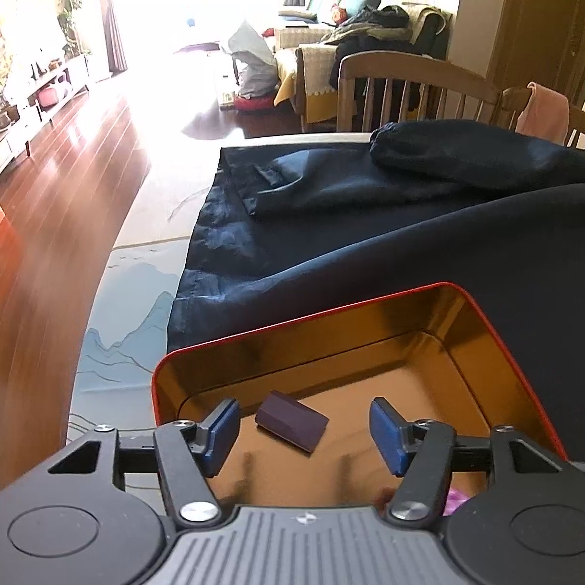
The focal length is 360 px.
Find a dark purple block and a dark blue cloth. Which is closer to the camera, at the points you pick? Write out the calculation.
Dark purple block: pixel (292, 426), depth: about 18.4 cm
Dark blue cloth: pixel (453, 239), depth: about 25.4 cm
Depths: 18.4 < 25.4
Closer: dark purple block
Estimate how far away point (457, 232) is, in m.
0.25
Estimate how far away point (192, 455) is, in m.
0.09
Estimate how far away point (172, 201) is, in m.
0.33
